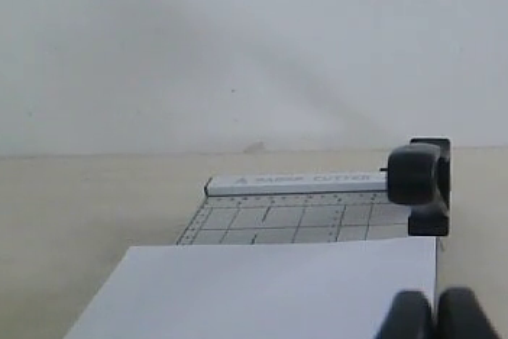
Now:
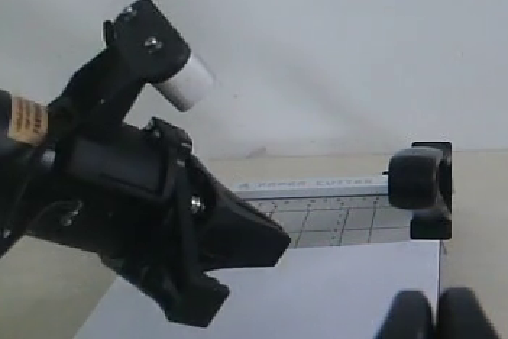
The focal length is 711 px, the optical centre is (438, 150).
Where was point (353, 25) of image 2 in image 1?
[352, 20]
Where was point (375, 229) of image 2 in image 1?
[372, 225]
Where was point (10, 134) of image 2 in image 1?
moved
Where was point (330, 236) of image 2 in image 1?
[328, 232]
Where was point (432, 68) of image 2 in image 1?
[430, 65]
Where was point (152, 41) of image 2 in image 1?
moved
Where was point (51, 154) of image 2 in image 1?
moved
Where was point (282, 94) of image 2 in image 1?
[280, 89]
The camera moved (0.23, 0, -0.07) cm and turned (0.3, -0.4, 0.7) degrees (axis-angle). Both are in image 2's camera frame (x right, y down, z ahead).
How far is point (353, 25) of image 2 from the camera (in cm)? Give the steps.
In image 1: (352, 20)
Lens distortion: small
Corrected for the turn = (352, 20) rotated by (-0.3, 0.4, -0.7) degrees = (356, 25)
Parallax in x = 356 - 353 = 3 px, too small to triangulate
Depth by eye ~ 65.0 cm
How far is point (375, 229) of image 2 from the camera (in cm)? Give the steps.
In image 1: (372, 225)
Lens distortion: small
Corrected for the turn = (372, 225) rotated by (-0.3, 0.4, -0.7) degrees = (378, 229)
Parallax in x = 378 - 375 = 3 px, too small to triangulate
Depth by eye ~ 50.3 cm
